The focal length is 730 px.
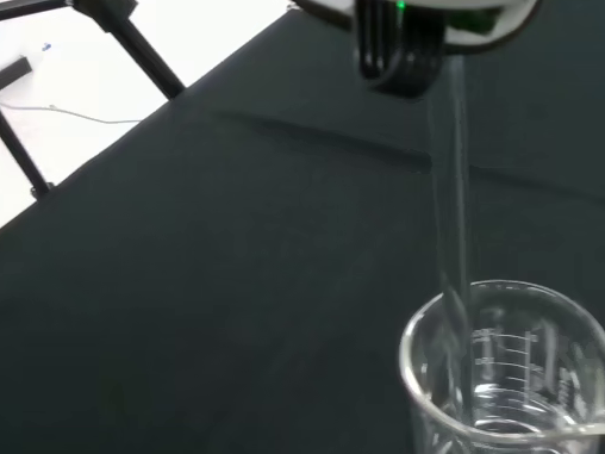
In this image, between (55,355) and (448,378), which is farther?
(55,355)

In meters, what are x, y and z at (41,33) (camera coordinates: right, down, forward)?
(-0.838, -0.621, 2.400)

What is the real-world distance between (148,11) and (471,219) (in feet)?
7.275

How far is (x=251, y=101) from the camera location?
1.875ft

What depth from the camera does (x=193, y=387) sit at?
1.205 feet

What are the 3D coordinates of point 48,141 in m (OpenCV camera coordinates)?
(-0.639, -0.216, 1.875)

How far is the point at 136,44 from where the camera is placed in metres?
0.596

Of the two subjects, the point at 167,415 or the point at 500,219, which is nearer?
the point at 167,415

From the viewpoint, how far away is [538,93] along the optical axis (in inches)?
20.27

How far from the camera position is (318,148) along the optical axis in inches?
20.03

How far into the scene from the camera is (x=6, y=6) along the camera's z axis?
58.8 cm

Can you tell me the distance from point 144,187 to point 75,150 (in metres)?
1.394

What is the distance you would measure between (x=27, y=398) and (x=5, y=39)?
7.066 feet

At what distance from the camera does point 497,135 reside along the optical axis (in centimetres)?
48.6

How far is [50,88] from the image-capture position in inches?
82.48

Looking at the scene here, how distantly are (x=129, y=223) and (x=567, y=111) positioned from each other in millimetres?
303

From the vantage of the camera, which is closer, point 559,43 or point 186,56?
point 559,43

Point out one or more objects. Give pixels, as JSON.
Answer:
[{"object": "beaker", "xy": [507, 423]}, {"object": "rod", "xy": [455, 221]}]
